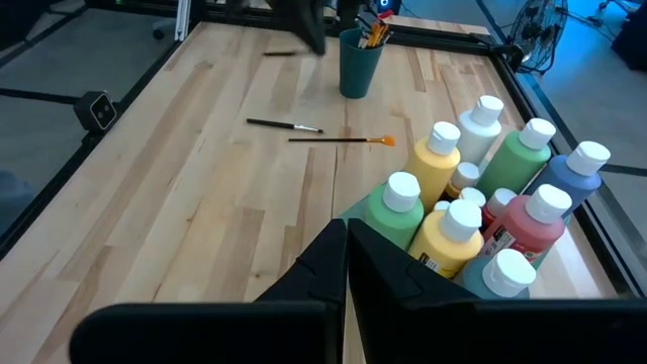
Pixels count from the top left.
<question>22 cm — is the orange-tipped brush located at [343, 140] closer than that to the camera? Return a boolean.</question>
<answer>False</answer>
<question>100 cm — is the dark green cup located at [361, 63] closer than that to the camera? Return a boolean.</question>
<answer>True</answer>
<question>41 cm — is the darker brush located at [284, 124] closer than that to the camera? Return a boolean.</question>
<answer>False</answer>
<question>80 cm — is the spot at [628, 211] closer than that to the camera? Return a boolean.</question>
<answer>False</answer>
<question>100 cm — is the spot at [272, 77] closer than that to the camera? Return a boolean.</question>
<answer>True</answer>
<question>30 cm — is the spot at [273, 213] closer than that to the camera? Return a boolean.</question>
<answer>False</answer>
